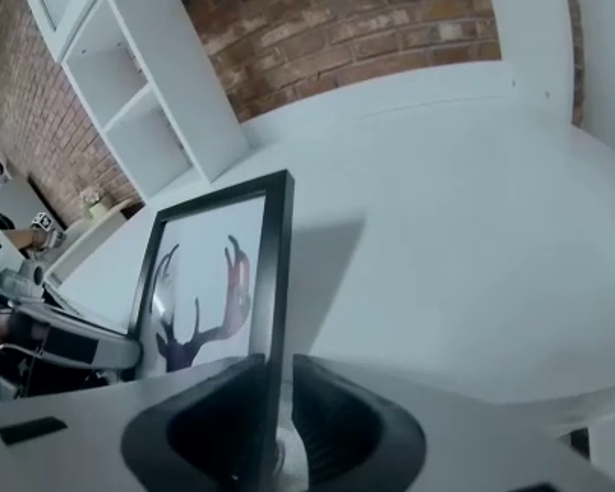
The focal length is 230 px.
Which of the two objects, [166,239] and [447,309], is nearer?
[447,309]

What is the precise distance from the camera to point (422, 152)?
0.894 ft

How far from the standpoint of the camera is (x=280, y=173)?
0.481 ft

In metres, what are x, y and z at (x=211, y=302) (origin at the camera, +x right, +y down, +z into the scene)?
(-0.061, 0.037, 0.137)

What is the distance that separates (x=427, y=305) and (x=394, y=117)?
0.441 metres

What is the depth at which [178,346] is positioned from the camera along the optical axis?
135 mm

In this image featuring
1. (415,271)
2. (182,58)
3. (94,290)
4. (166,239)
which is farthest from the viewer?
(182,58)

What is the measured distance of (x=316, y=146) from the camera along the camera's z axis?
0.422m

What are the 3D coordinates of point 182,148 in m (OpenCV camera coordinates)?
(-0.437, -0.352, 0.709)

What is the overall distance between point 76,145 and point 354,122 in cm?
149.1

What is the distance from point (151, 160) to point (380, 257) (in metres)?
0.738

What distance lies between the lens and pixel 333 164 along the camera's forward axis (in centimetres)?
32.5

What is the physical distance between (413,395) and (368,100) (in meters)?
0.588

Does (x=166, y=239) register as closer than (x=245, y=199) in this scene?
No

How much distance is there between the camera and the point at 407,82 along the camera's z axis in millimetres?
445

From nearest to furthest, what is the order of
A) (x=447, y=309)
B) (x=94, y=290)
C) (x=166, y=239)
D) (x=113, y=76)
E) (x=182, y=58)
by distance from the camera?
(x=447, y=309) < (x=166, y=239) < (x=94, y=290) < (x=182, y=58) < (x=113, y=76)

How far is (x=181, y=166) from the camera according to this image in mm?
704

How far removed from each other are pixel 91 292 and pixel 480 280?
487mm

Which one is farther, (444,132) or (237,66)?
(237,66)

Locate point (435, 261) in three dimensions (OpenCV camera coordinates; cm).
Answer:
(8.7, 1.1, 14.9)

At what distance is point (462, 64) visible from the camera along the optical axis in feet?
1.254

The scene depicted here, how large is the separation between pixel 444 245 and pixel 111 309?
362 mm

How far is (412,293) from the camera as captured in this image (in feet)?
0.448
